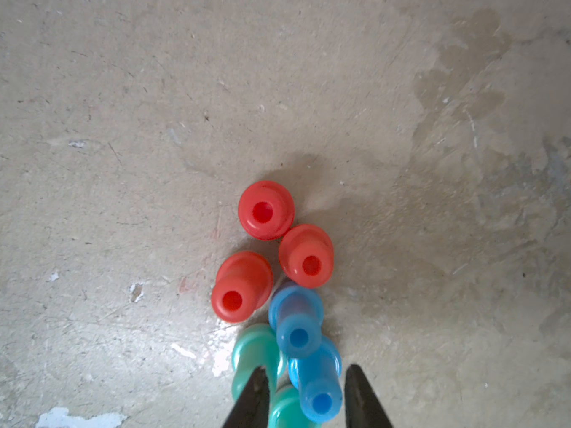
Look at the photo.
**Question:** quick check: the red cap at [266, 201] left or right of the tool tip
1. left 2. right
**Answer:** 1

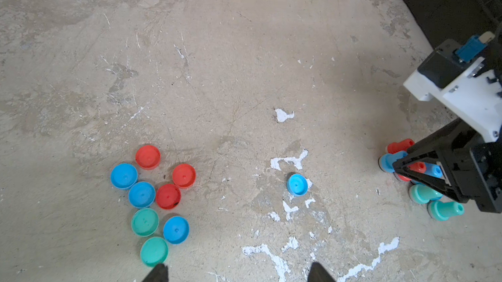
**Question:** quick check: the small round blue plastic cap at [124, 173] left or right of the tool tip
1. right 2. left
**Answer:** 2

